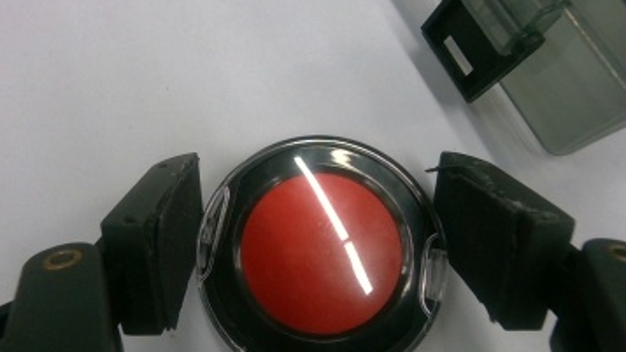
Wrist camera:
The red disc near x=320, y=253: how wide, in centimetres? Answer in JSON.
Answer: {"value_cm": 3.5}
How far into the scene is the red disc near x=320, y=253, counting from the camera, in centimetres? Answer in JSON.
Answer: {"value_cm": 8.4}
